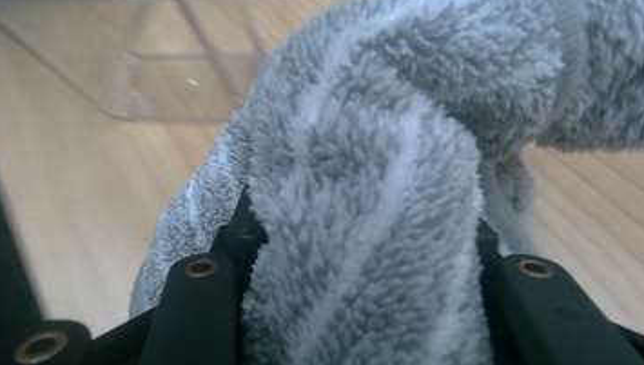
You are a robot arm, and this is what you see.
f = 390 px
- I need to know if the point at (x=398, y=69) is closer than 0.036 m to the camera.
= no
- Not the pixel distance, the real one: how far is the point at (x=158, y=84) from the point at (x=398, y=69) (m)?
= 0.181
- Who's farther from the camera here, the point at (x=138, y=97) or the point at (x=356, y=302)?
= point at (x=138, y=97)
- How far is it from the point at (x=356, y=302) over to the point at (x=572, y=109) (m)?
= 0.062
